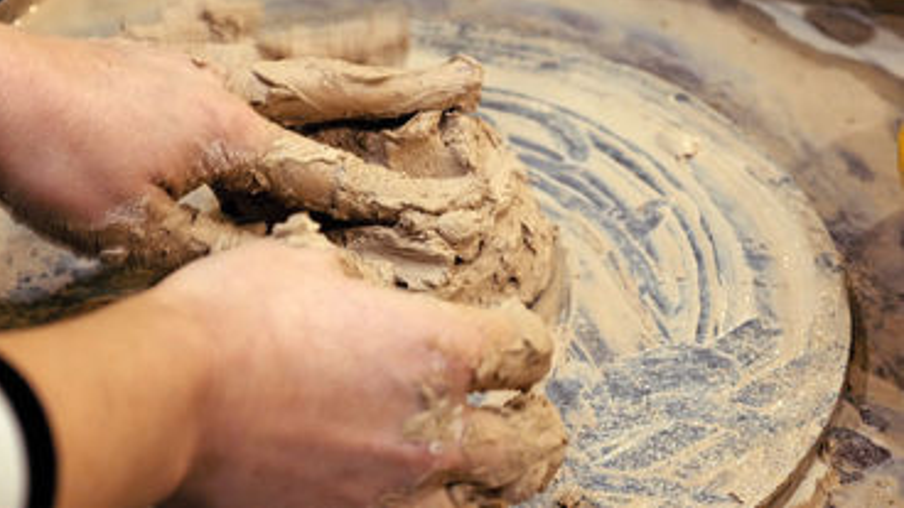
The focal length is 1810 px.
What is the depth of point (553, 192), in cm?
69.0
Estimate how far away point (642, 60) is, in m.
0.751
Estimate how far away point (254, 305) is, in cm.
50.7
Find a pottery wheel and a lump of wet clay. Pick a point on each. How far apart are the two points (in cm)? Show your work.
Pottery wheel: at (666, 283), depth ≈ 64.9 cm
Lump of wet clay: at (377, 214), depth ≈ 61.3 cm
Gap across the image ≈ 10.9 cm
Depth gap = 64.9 - 61.3 = 3.6 cm
Total distance = sqrt(gap across the image^2 + depth gap^2) = sqrt(10.9^2 + 3.6^2) = 11.5 cm
